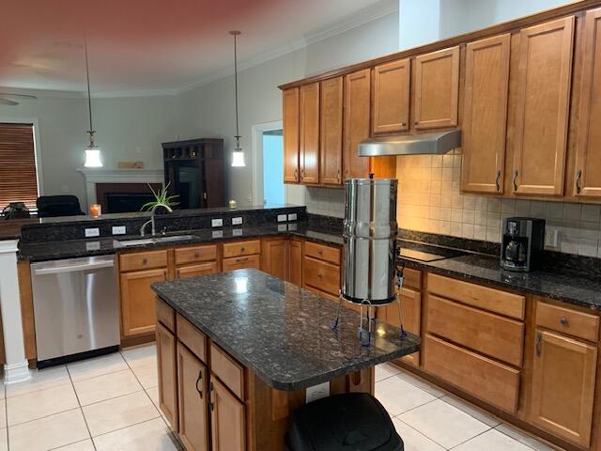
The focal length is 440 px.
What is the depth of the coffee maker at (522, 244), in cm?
282.8
